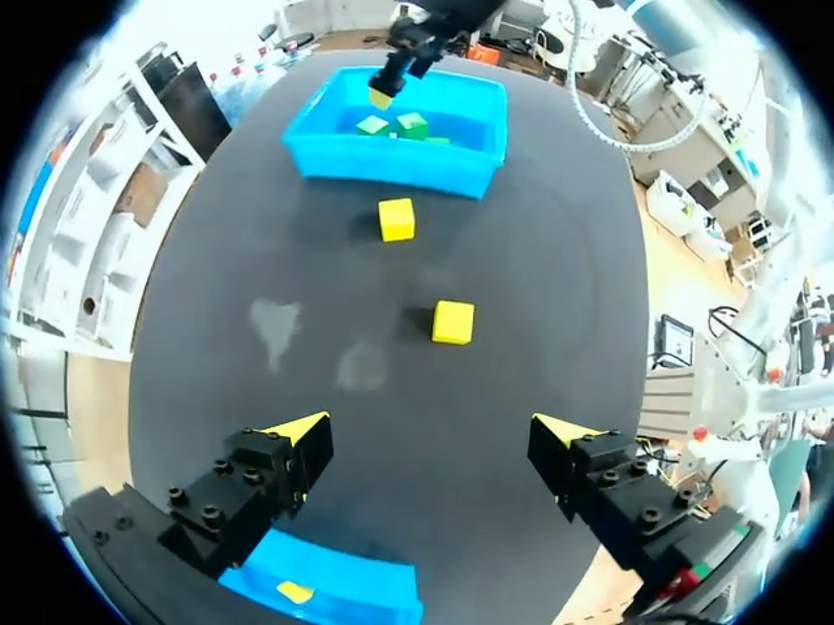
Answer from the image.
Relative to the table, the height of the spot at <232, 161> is 0.0 cm.
